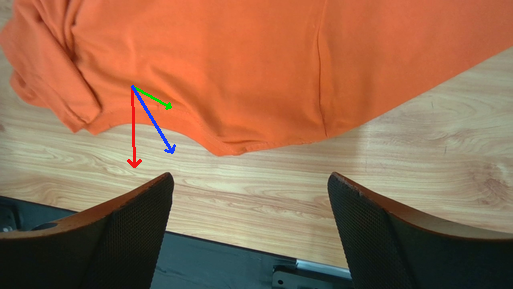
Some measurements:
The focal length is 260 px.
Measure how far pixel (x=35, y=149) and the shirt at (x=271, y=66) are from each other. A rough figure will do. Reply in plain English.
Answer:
In the real scene, pixel (x=35, y=149) and the shirt at (x=271, y=66) are separated by 36 cm, point to point.
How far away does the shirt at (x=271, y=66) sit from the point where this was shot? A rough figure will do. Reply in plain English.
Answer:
The shirt at (x=271, y=66) lies at roughly 25 cm from the camera.
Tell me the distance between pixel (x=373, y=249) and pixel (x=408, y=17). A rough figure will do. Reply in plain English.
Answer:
A straight line from pixel (x=373, y=249) to pixel (x=408, y=17) would be 20 cm long.
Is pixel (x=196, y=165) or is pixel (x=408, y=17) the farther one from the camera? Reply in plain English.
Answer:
Of pixel (x=196, y=165) and pixel (x=408, y=17), the one farther from the camera is pixel (x=196, y=165).
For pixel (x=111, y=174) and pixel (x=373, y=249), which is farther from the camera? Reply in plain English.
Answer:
In terms of distance to the camera, between pixel (x=111, y=174) and pixel (x=373, y=249) the larger belongs to pixel (x=111, y=174).
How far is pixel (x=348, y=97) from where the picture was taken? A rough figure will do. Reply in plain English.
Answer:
The estimated depth of pixel (x=348, y=97) from the camera is 23 cm.
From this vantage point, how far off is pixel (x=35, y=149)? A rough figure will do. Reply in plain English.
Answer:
Pixel (x=35, y=149) sits 37 cm from the camera.
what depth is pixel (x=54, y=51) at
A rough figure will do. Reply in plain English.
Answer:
Measured from the camera, pixel (x=54, y=51) is 29 cm away.
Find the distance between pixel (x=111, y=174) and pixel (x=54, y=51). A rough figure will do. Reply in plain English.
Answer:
Taking depth into account, pixel (x=111, y=174) and pixel (x=54, y=51) are 16 cm apart.
